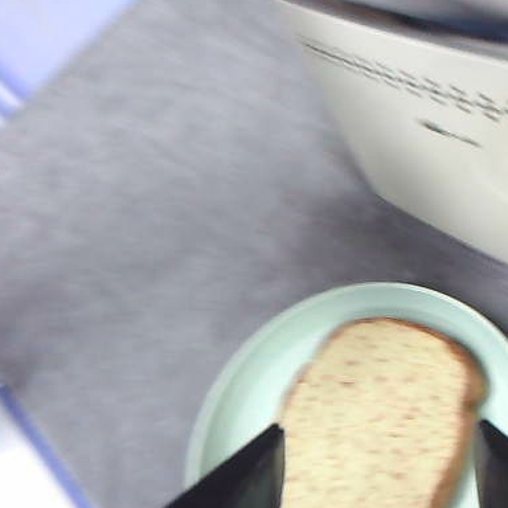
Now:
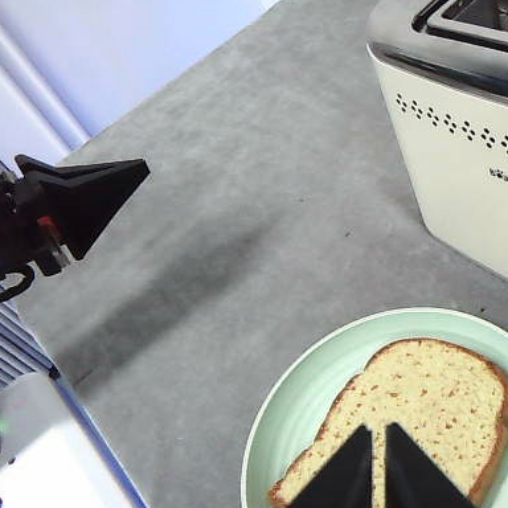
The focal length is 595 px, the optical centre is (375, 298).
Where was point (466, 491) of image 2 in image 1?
[434, 489]
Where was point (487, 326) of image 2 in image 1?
[443, 298]
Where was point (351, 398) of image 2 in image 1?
[302, 392]
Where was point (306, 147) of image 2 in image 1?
[239, 103]
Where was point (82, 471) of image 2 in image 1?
[26, 491]
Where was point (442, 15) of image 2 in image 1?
out of view
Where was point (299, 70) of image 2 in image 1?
[227, 14]
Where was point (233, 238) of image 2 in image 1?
[167, 216]
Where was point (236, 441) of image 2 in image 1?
[186, 445]
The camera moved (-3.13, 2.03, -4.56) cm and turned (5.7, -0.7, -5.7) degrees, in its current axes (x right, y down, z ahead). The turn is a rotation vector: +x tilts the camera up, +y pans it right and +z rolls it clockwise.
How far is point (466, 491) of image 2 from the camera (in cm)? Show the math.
In image 1: (434, 489)
Lens distortion: small
Without the rotation = (434, 489) rotated by (-5.7, 0.7, 5.7) degrees = (421, 562)
Shift in y = 562 - 491 = 71 px
Pixels from centre = 562 - 298 = 264 px
Depth = (focal length × move down - pixels from centre × move ahead) / shift = (595 × 2.03 - 264 × (-4.56)) / 71 = (1207.85 - (-1203.84)) / 71 = 2411.69 / 71 = 34.0 cm
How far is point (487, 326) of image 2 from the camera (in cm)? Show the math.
In image 1: (443, 298)
Lens distortion: small
Without the rotation = (443, 298) rotated by (-5.7, 0.7, 5.7) degrees = (447, 365)
Shift in x = 447 - 487 = -40 px
Pixels from centre = 447 - 375 = 72 px
Depth = (focal length × move right - pixels from centre × move ahead) / shift = (595 × (-3.13) - 72 × (-4.56)) / (-40) = (-1862.35 - (-328.32)) / (-40) = -1534.03 / (-40) = 38.4 cm
